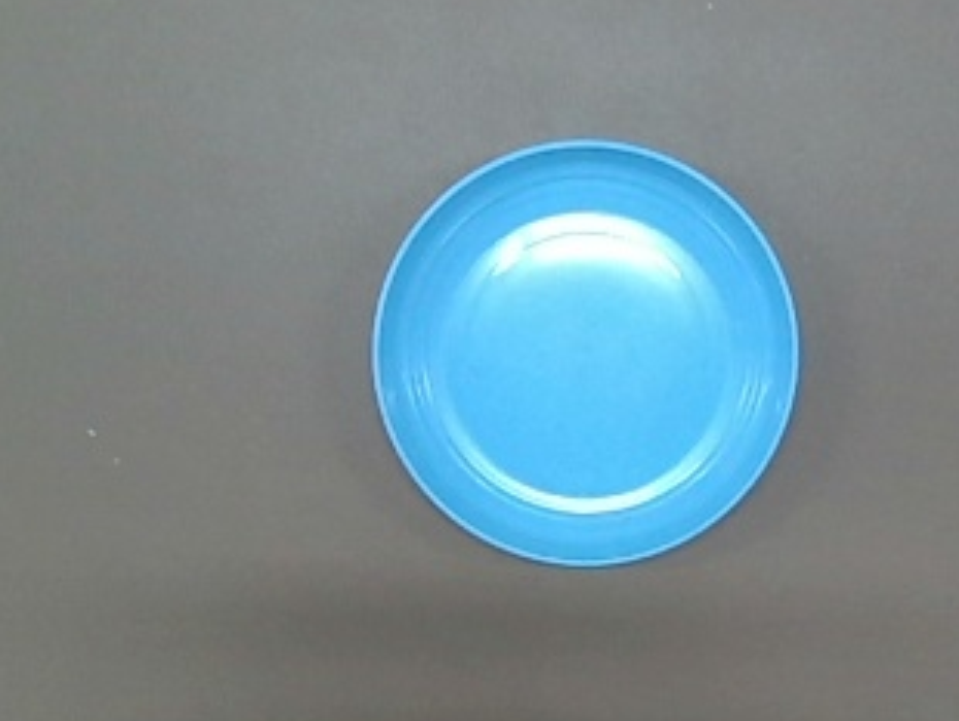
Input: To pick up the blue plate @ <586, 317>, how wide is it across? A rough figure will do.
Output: The blue plate @ <586, 317>: about 196 mm.
